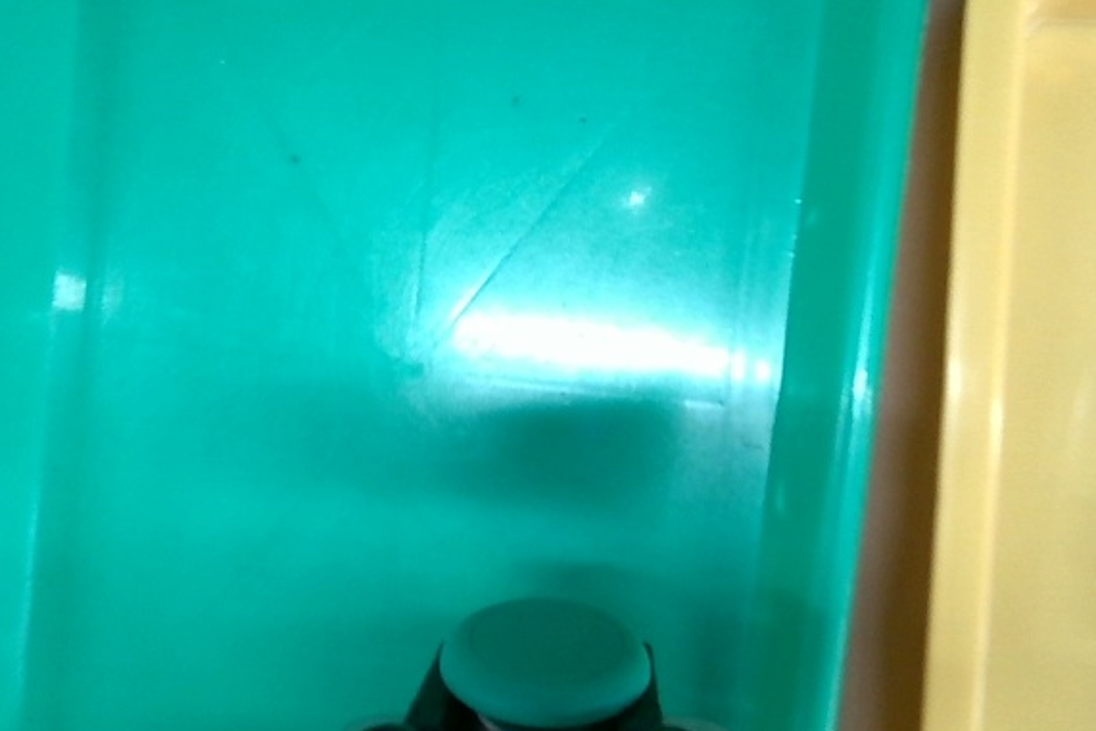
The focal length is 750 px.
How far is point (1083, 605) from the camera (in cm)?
21.4
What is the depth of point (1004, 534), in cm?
21.4
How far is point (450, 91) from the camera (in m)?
0.214
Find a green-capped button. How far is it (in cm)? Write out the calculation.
Pixel: (548, 664)
Edge pixels: (440, 663), (647, 663)
Size in pixels = 647 - 440 = 207 px
Actual size ≈ 3.7 cm
Distance from the camera = focal length × actual size / size in pixels = 750 × 3.7 / 207 = 13.4 cm
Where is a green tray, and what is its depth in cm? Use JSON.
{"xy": [425, 290], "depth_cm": 21.6}
